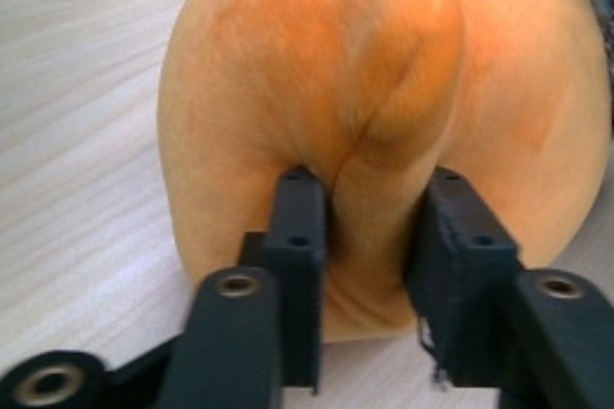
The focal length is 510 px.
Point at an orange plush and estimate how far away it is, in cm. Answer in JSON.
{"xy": [388, 53], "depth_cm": 8.3}
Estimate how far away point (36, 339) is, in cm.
15.6
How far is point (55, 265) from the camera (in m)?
0.169
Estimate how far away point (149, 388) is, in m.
0.064
